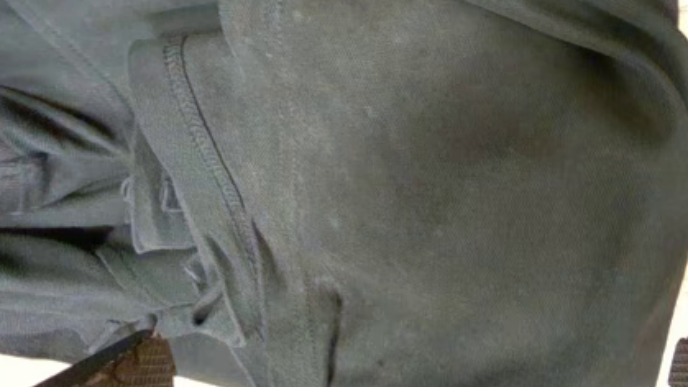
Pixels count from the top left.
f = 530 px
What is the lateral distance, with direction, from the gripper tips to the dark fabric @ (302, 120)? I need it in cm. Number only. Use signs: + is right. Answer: -4.1
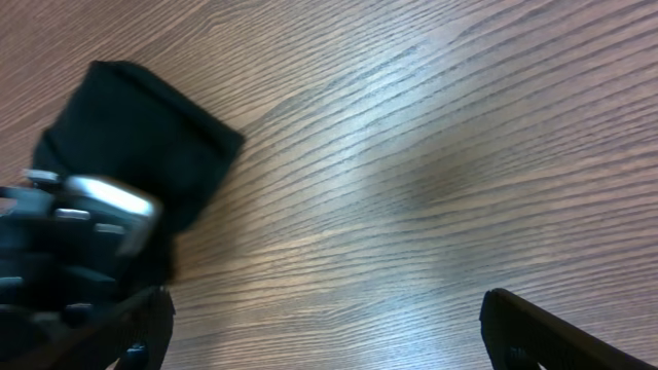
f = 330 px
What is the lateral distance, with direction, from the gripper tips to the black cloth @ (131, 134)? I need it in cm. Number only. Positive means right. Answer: -18.1
